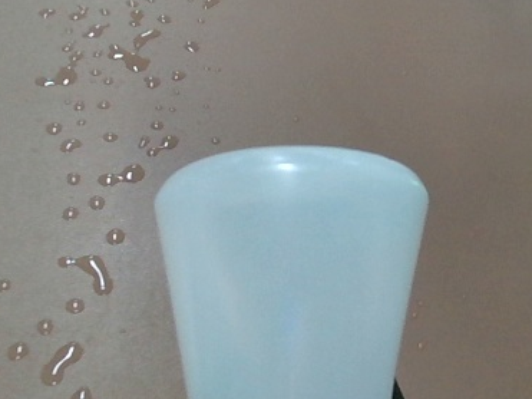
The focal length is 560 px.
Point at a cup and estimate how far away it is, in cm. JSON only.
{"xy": [290, 244], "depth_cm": 11.6}
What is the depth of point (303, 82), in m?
0.43
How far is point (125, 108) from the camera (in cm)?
38.3
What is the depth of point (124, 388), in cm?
29.9
